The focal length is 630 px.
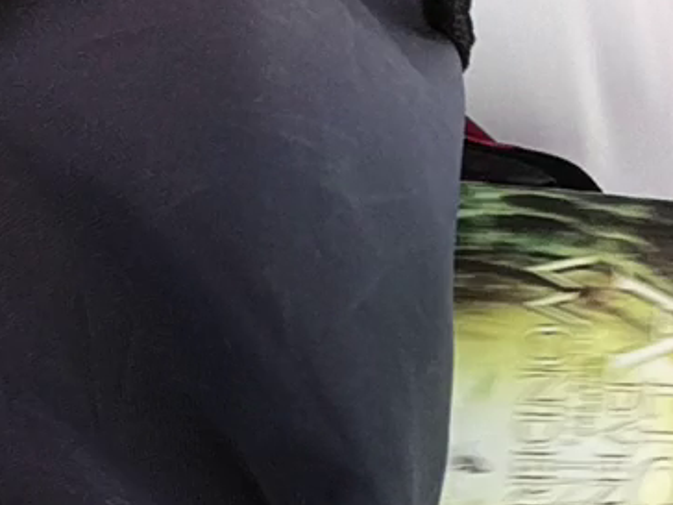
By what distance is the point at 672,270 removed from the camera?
0.540 ft

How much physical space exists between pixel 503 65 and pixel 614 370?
0.185 m

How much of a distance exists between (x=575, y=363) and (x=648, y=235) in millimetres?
43

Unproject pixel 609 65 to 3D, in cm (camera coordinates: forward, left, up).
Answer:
(30.8, -14.5, 10.3)

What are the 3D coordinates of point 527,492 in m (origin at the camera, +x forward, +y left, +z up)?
(0.159, -0.053, -0.066)

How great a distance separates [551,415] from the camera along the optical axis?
16.3 cm

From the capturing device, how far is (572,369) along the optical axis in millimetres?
164

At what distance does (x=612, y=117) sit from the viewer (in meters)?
0.308

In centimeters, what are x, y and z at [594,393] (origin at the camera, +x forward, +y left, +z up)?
(16.4, -7.3, -3.9)

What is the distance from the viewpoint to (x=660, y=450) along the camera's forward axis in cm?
16.3

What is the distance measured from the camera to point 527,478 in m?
0.159

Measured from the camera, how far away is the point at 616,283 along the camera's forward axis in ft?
0.546

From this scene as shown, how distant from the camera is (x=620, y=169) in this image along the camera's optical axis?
12.15 inches

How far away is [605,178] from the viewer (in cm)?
30.7

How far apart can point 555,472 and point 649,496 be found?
0.111ft
